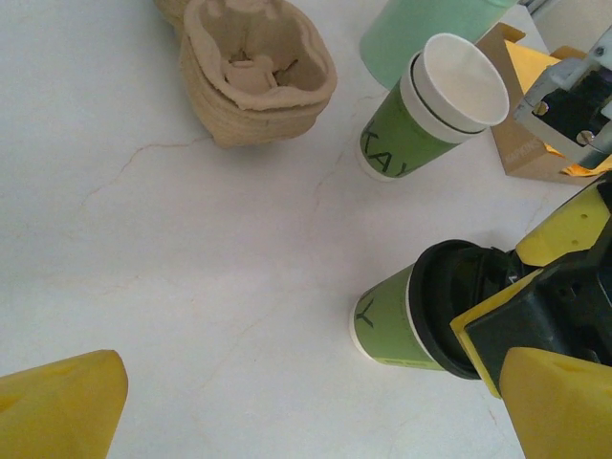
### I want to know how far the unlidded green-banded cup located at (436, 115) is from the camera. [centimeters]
29.2 centimeters.

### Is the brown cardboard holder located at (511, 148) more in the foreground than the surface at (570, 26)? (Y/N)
Y

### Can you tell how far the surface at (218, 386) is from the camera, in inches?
Roughly 10.4 inches.

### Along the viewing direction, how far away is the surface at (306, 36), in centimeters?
Approximately 29.6 centimeters.

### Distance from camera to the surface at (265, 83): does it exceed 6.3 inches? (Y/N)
Y

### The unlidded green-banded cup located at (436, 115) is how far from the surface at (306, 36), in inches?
Roughly 4.7 inches in a straight line.

